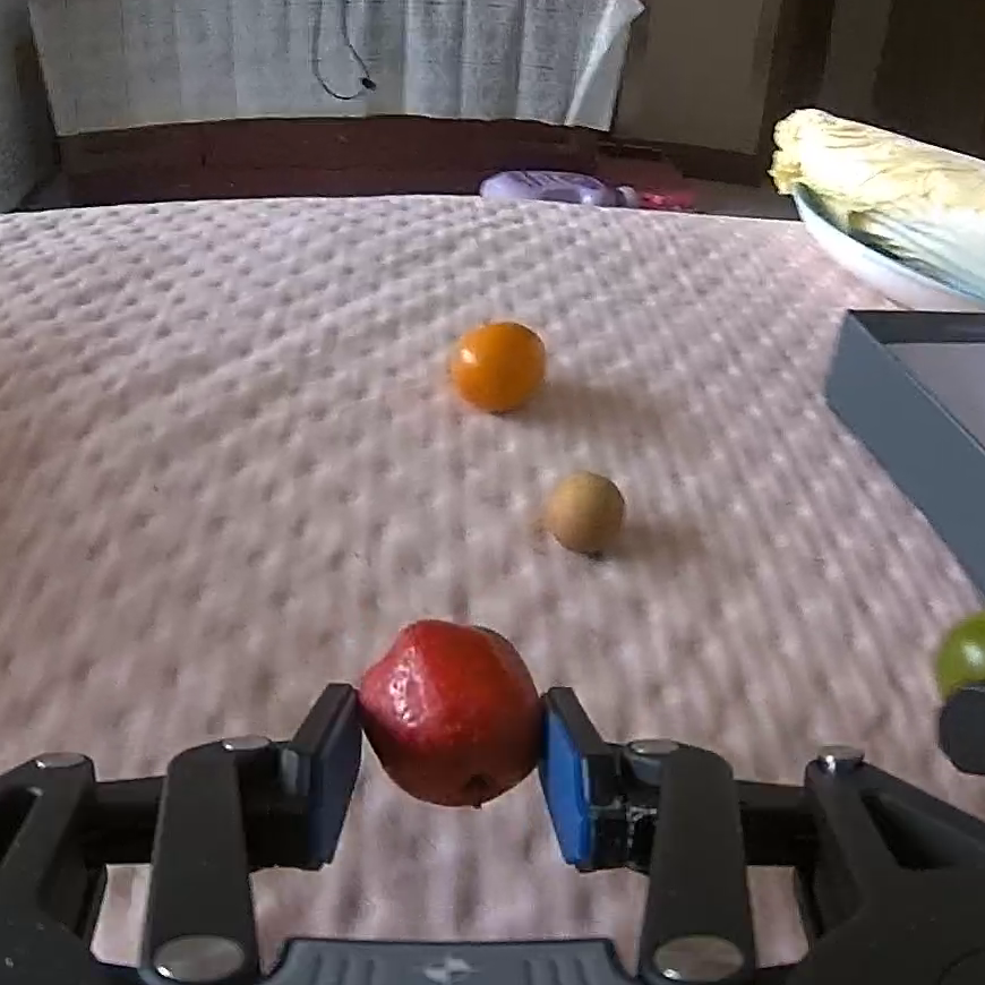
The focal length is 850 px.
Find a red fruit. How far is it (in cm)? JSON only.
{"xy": [451, 729], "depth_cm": 14.3}
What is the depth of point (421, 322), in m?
0.362
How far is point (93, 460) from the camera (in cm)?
27.6
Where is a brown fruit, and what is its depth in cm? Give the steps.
Position in the image: (584, 514)
Edges: (570, 552), (601, 474)
Apparent size = sqrt((601 - 570)^2 + (552 - 474)^2) = 84 px
True size: about 2.5 cm
Depth = focal length * true size / apparent size = 850 * 2.5 / 84 = 25.3 cm
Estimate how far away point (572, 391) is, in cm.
32.5
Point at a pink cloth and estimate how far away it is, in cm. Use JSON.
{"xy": [58, 503], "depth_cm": 25.8}
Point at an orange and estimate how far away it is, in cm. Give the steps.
Position in the image: (499, 367)
Edges: (447, 367), (546, 367)
Apparent size = 546 - 447 = 99 px
True size: about 3.6 cm
Depth = focal length * true size / apparent size = 850 * 3.6 / 99 = 30.9 cm
